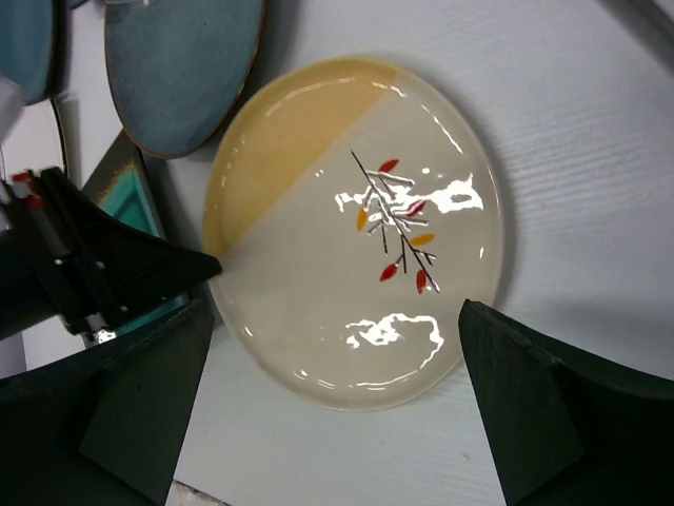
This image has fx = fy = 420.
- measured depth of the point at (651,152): 6.5 inches
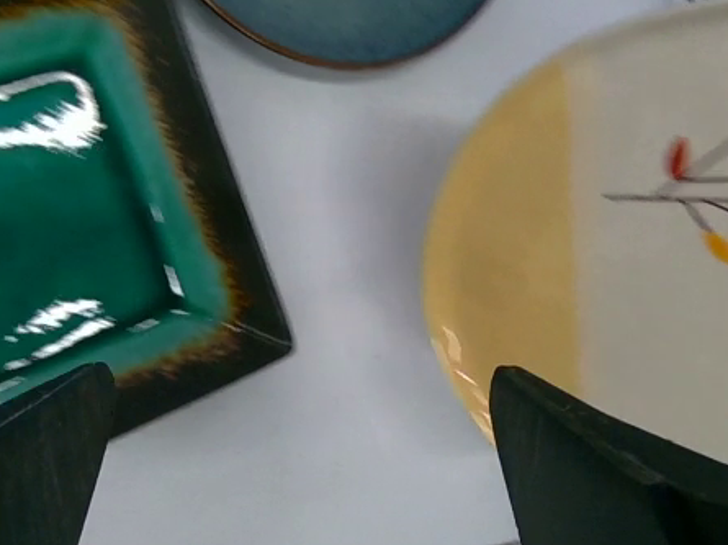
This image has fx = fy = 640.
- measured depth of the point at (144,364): 11.6 inches
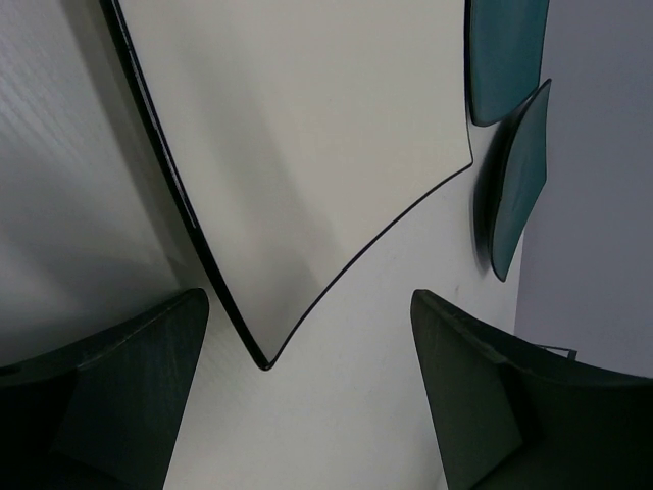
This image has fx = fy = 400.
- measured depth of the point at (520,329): 33.8 inches
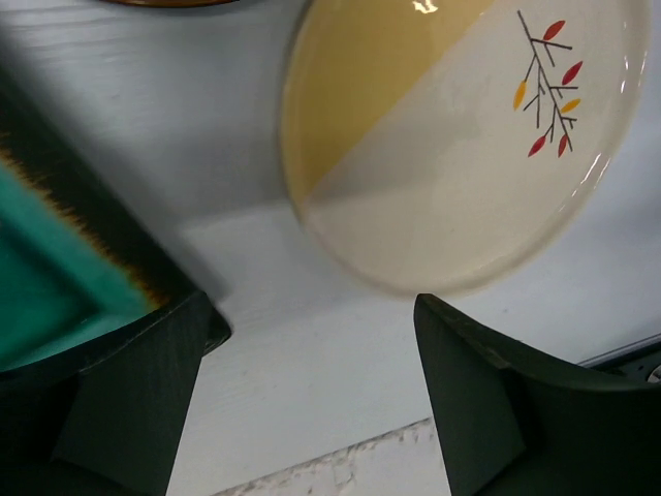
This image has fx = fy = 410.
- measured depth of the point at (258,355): 9.5 inches
